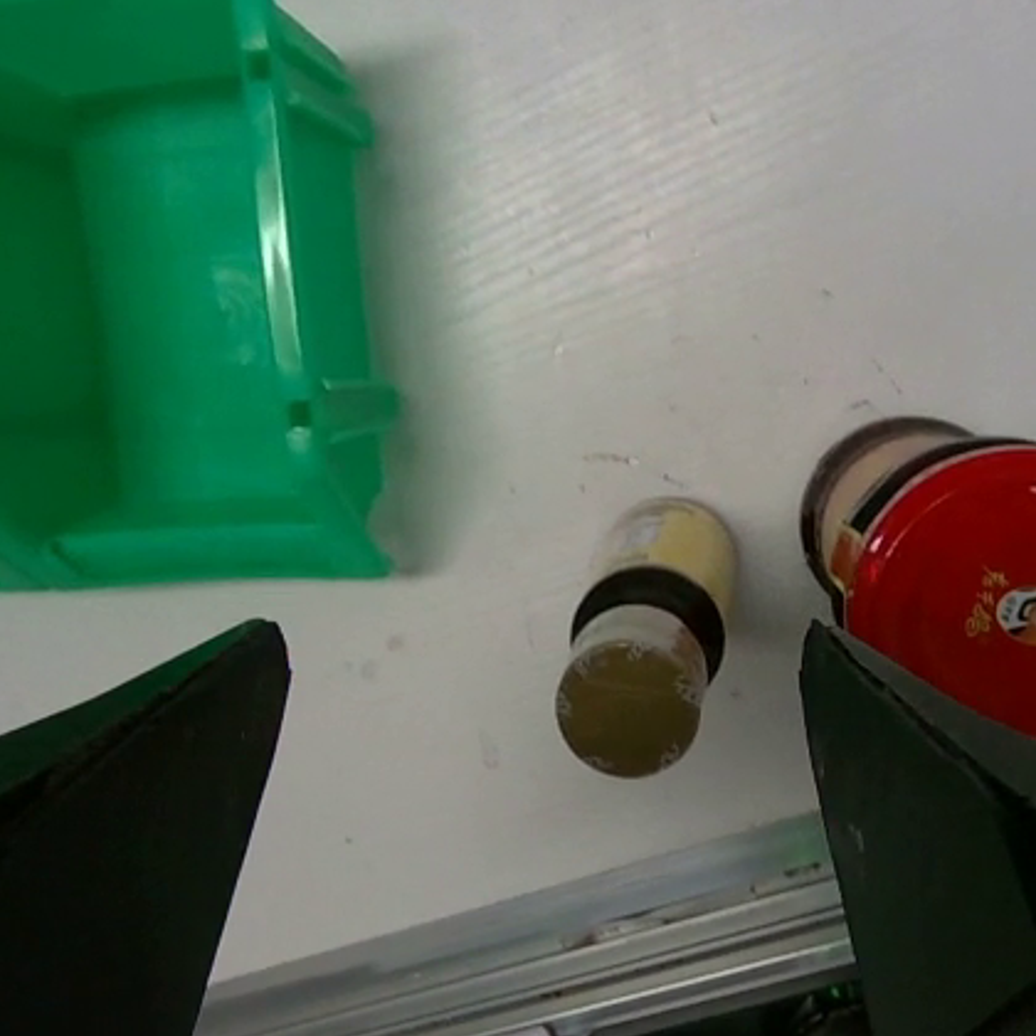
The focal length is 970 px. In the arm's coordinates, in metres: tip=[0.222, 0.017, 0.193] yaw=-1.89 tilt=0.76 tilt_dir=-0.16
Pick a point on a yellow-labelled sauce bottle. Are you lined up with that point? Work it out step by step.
Yellow-labelled sauce bottle: at (649, 620)
Spot straight below the gripper: (614, 553)
Error right in the picture ≈ 0.013 m
Error up in the picture ≈ -0.007 m
Picture right, in the arm's axes = (cos(yaw), sin(yaw)) = (cos(-1.89), sin(-1.89)) = (-0.314, -0.949)
Picture up, in the arm's axes = (-sin(yaw), cos(yaw)) = (0.949, -0.314)
Move = error right × picture right + error up × picture up = 0.013 × (-0.314, -0.949) + (-0.007) × (0.949, -0.314) = (-0.011, -0.010) m
Goal = tip + move = (0.222, 0.017) + (-0.011, -0.010) = (0.211, 0.007) m
Distance to move = √((-0.011)² + (-0.010)²) = 0.015 m
Lined up (within 0.02 m)? 0.015 < 0.02, so yes
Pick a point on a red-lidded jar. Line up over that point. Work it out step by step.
Red-lidded jar: at (1012, 571)
Spot straight below the gripper: (614, 553)
Error right in the picture ≈ 0.083 m
Error up in the picture ≈ 0.005 m
Picture right, in the arm's axes = (cos(yaw), sin(yaw)) = (cos(-1.89), sin(-1.89)) = (-0.314, -0.949)
Picture up, in the arm's axes = (-sin(yaw), cos(yaw)) = (0.949, -0.314)
Move = error right × picture right + error up × picture up = 0.083 × (-0.314, -0.949) + 0.005 × (0.949, -0.314) = (-0.021, -0.080) m
Goal = tip + move = (0.222, 0.017) + (-0.021, -0.080) = (0.201, -0.063) m
Distance to move = √((-0.021)² + (-0.080)²) = 0.083 m
Lined up before the move (within 0.02 m)? 0.083 ≥ 0.02, so no
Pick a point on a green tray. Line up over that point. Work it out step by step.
Green tray: at (97, 146)
Spot straight below the gripper: (614, 553)
Error right in the picture ≈ -0.190 m
Error up in the picture ≈ 0.123 m
Picture right, in the arm's axes = (cos(yaw), sin(yaw)) = (cos(-1.89), sin(-1.89)) = (-0.314, -0.949)
Picture up, in the arm's axes = (-sin(yaw), cos(yaw)) = (0.949, -0.314)
Move = error right × picture right + error up × picture up = -0.190 × (-0.314, -0.949) + 0.123 × (0.949, -0.314) = (0.176, 0.142) m
Goal = tip + move = (0.222, 0.017) + (0.176, 0.142) = (0.398, 0.159) m
Distance to move = √(0.176² + 0.142²) = 0.226 m
Lined up before the move (within 0.02 m)? 0.226 ≥ 0.02, so no
